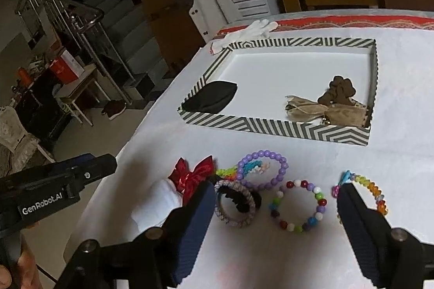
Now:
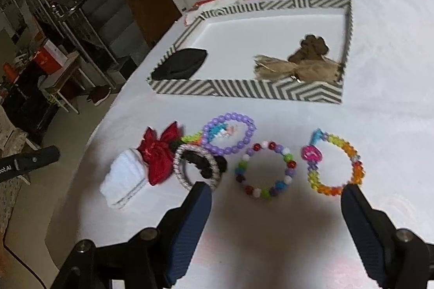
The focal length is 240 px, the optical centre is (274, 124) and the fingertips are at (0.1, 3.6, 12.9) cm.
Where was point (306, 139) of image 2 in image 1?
[336, 179]
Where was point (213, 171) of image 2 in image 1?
[250, 206]
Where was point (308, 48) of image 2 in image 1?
[337, 90]
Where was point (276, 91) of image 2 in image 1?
[308, 133]
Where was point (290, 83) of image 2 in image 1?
[322, 127]
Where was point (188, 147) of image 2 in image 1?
[226, 183]
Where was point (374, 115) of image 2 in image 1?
[397, 157]
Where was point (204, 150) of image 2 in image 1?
[241, 186]
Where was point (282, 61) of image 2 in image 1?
[314, 103]
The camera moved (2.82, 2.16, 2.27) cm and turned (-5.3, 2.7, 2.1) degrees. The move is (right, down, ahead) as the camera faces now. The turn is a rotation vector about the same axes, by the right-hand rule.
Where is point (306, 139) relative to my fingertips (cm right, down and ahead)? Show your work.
Match in image 1: (336, 179)
Lens distortion: too large to triangulate
Estimated depth ≈ 27.3 cm
Right of the camera = (x − centre x) × depth ÷ focal length = (306 − 274) × 27.3 ÷ 240 = 3.6 cm
Down from the camera = (y − centre y) × depth ÷ focal length = (139 − 124) × 27.3 ÷ 240 = 1.7 cm
From the fingertips = (right, down, depth) − fingertips = (3.6, 1.7, 27.3) − (0.1, 3.6, 12.9) = (3.5, -1.9, 14.4) cm
Is that point where the fingertips would close? no
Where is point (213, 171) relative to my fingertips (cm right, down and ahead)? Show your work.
Match in image 1: (250, 206)
Lens distortion: small
Without the rotation = (250, 206) rotated by (5.3, -2.7, -2.1) degrees = (242, 183)
Disparity in x = 242 − 213 = 29 px
Pixels from centre = 242 − 274 = -32 px
Depth = (focal length × move right − pixels from centre × move ahead) ÷ disparity = (240 × 2.82 − (-32) × 2.27) ÷ 29 = (676.8 − (-72.64)) ÷ 29 = 749.44 ÷ 29 = 25.8 cm
Right of the camera ≈ -6.8 cm
Down from the camera ≈ 5.3 cm
From the fingertips = (right, down, depth) − fingertips = (-6.8, 5.3, 25.8) − (0.1, 3.6, 12.9) = (-6.9, 1.7, 12.9) cm
Is that point where the fingertips would close? no
